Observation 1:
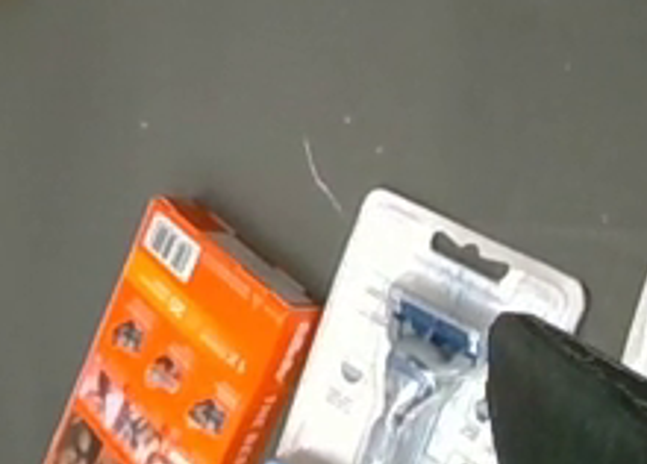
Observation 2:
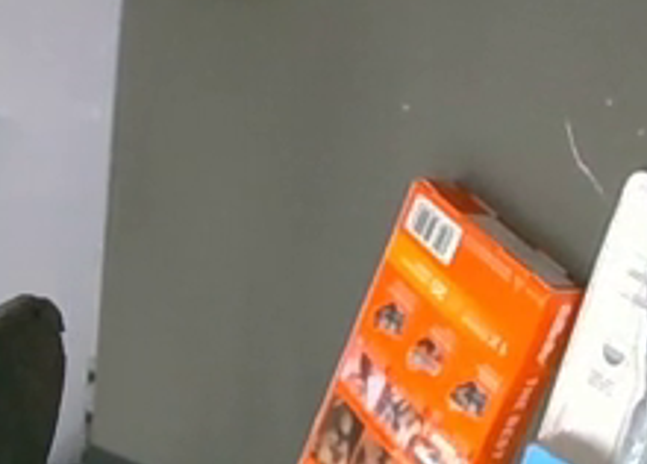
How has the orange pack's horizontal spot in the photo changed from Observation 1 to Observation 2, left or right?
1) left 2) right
2) right
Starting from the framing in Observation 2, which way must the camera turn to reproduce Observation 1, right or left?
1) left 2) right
2) right
